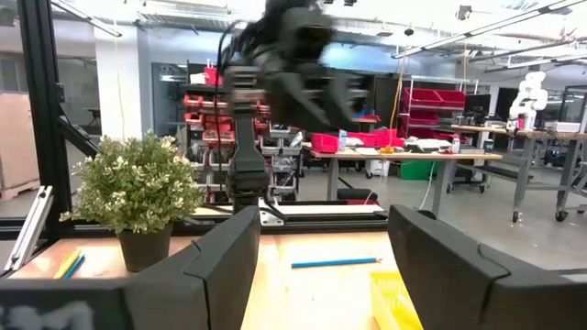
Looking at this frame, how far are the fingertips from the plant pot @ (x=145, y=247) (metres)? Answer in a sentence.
The gap is 0.438 m.

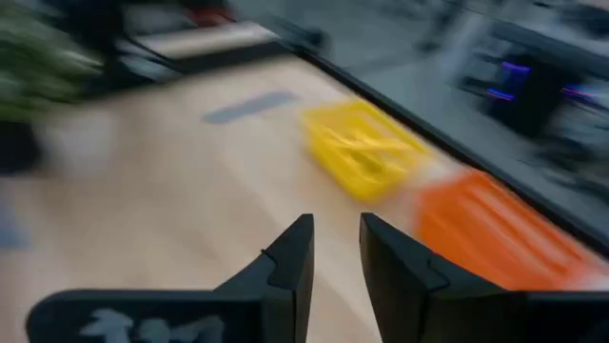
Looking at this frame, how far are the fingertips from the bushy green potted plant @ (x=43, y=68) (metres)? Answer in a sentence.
The gap is 0.351 m.

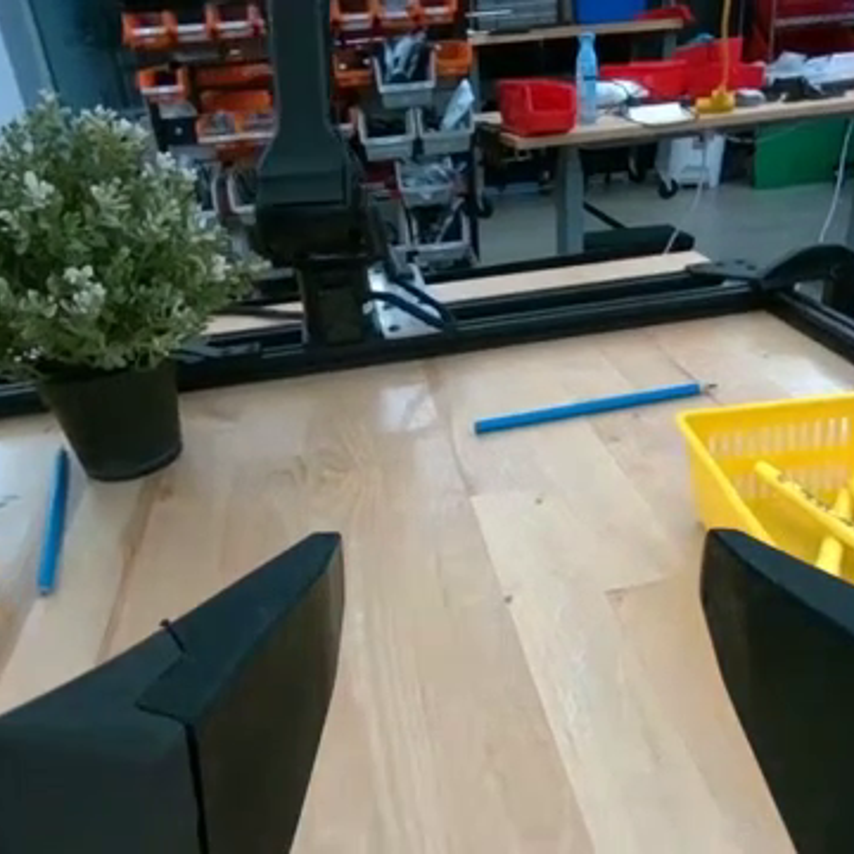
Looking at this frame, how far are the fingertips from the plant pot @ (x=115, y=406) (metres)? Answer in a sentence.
The gap is 0.407 m.

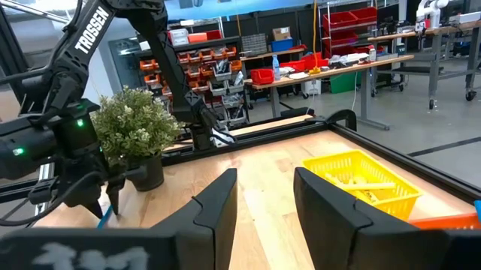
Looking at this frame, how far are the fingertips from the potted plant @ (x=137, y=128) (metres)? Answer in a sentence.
The gap is 0.413 m.

